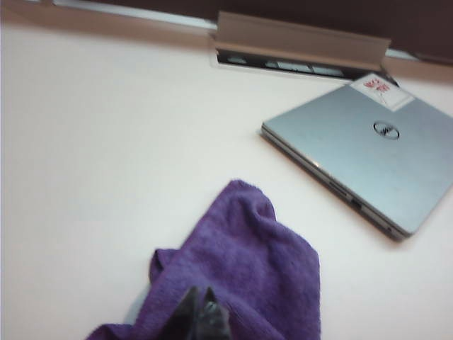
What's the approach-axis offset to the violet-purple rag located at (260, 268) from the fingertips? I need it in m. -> 0.149 m more.
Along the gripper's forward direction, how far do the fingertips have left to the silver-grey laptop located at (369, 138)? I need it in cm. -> 36.4 cm forward.
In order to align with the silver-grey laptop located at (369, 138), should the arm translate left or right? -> It's right for the silver-grey laptop located at (369, 138).
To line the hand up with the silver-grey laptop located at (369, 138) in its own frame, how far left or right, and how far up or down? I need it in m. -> Move the gripper 0.202 m right and 0.104 m down.
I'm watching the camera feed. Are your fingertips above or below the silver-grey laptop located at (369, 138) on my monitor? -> In the image, the fingertips are below the silver-grey laptop located at (369, 138).
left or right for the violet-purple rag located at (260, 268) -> It's right for the violet-purple rag located at (260, 268).
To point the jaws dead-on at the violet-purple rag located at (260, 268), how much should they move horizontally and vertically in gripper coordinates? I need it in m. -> The alignment correction needed for the violet-purple rag located at (260, 268) in the tool frame is 0.033 m right and 0.141 m down.
